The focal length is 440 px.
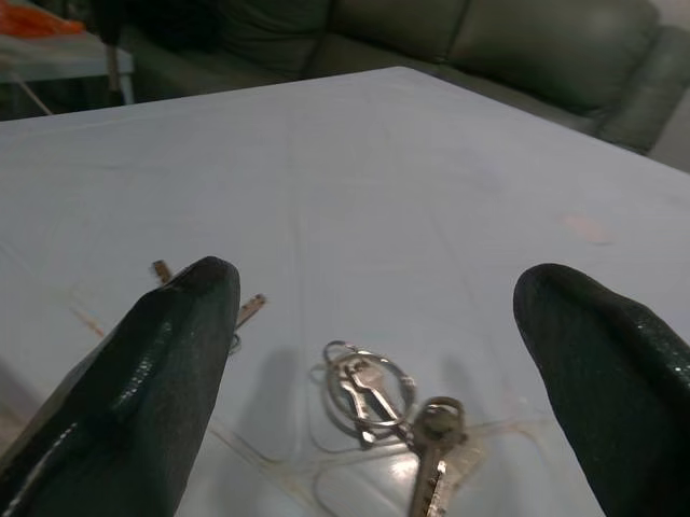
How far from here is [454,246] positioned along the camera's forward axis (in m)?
0.300

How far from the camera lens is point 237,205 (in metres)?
0.278

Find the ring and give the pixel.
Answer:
(371, 385)

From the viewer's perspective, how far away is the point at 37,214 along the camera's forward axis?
0.226m

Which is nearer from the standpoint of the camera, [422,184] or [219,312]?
[219,312]

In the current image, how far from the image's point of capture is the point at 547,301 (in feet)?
0.296

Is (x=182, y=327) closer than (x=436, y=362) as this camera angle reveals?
Yes

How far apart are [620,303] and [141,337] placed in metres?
0.078

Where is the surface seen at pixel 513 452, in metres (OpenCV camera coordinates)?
(0.068, 0.079, 0.173)

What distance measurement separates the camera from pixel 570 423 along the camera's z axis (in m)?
0.081

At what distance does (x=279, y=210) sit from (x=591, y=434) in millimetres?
236

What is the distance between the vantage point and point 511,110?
703mm

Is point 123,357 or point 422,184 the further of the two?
point 422,184

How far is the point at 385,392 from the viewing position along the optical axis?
0.598ft

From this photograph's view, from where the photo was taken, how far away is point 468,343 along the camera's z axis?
0.721 ft

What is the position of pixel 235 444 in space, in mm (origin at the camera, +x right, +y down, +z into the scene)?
(-39, 67, 153)

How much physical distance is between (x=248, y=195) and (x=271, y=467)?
187 millimetres

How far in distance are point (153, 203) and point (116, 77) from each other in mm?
959
